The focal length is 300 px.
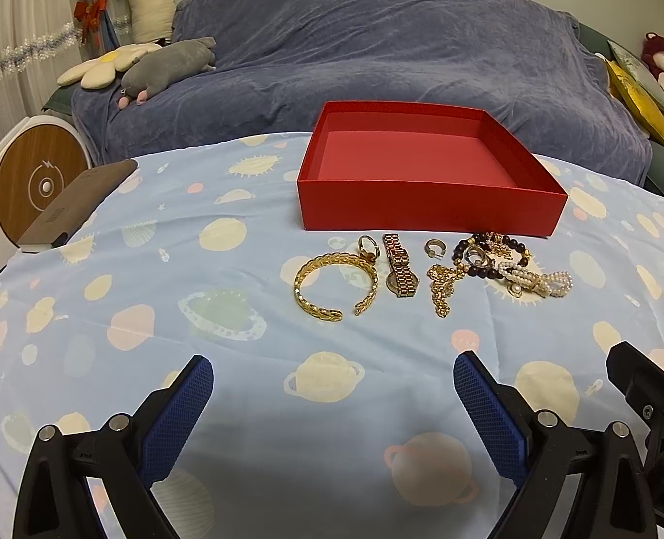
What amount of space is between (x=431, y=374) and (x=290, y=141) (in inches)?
14.15

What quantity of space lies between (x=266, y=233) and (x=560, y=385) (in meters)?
0.26

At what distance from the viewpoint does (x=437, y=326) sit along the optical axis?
0.19 metres

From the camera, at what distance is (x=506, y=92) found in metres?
0.71

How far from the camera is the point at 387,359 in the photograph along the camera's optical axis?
0.17 metres

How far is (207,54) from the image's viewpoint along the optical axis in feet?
3.15

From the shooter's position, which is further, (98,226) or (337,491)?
(98,226)

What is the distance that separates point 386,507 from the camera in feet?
0.36

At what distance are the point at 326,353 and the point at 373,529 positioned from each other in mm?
106

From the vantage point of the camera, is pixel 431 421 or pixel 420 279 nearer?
pixel 431 421

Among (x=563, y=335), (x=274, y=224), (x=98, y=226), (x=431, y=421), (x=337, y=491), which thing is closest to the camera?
(x=337, y=491)

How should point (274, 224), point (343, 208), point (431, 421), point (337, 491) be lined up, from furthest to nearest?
point (274, 224), point (343, 208), point (431, 421), point (337, 491)

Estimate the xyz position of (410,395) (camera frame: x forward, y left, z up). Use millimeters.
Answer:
(155, -44, -71)

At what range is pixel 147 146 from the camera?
829mm

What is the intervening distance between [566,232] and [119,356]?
42.4 centimetres

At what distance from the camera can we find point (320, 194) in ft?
0.76

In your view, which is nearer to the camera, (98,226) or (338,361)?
(338,361)

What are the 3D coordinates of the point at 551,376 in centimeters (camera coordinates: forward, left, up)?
(14.9, -14.3, -6.9)

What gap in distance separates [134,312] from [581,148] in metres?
1.14

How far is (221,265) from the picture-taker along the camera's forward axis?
23.2 cm

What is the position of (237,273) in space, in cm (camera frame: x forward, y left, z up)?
(22.6, 7.3, -0.3)

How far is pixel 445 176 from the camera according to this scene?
0.31 metres

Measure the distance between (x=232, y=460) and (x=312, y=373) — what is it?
69mm
